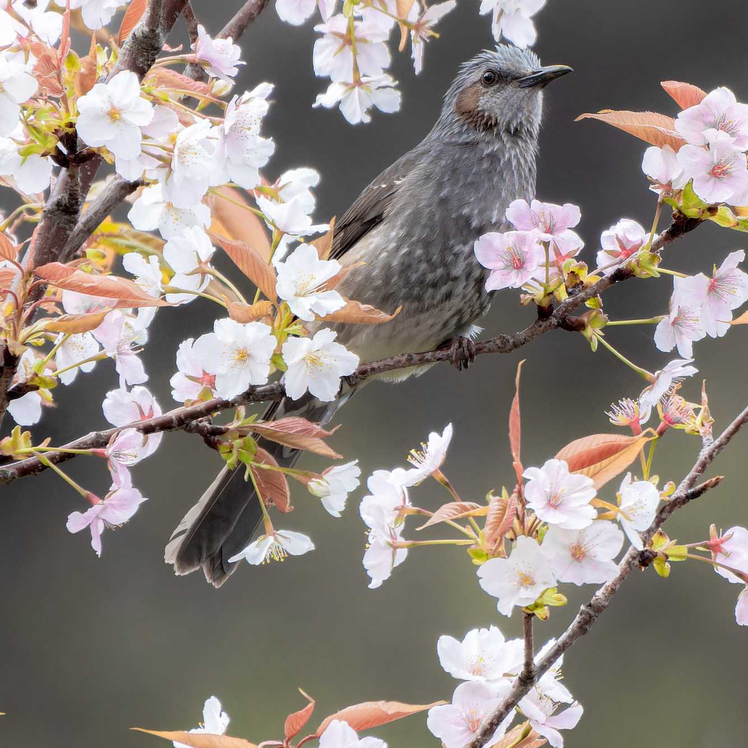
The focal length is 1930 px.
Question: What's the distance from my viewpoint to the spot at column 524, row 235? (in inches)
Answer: about 27.9 inches

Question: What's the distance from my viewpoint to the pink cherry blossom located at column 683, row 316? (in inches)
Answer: about 28.2 inches

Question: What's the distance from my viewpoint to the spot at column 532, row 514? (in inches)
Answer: about 25.8 inches

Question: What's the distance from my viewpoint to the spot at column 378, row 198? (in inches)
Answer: about 42.1 inches

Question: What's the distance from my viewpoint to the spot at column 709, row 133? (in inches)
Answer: about 26.0 inches

